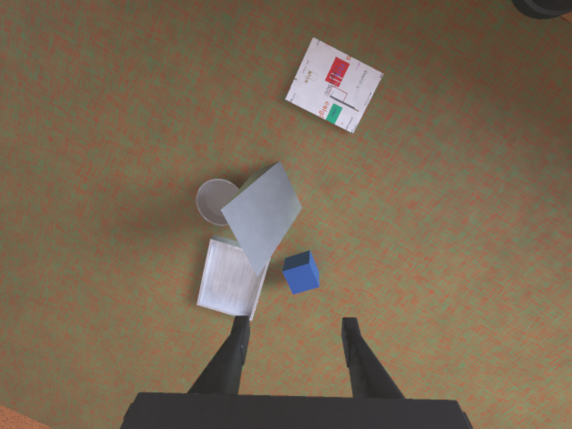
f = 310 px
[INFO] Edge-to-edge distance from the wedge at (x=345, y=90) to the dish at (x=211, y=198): 12.4 cm
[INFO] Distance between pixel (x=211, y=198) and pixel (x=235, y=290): 15.0 cm
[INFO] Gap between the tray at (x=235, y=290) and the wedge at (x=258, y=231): 5.4 cm
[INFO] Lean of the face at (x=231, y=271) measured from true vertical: 90 degrees
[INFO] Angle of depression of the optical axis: 69 degrees
